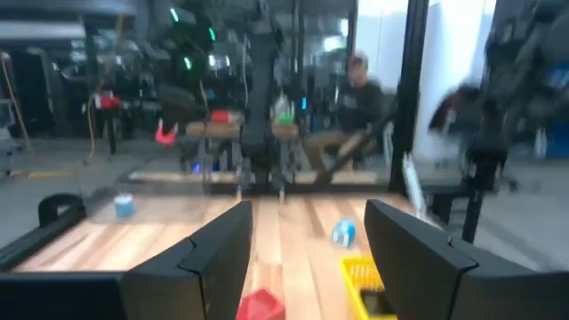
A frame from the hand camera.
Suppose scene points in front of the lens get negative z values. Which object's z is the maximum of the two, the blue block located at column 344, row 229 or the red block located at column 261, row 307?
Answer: The red block
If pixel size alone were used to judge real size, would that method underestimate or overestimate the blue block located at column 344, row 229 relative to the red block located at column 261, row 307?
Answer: Underestimate
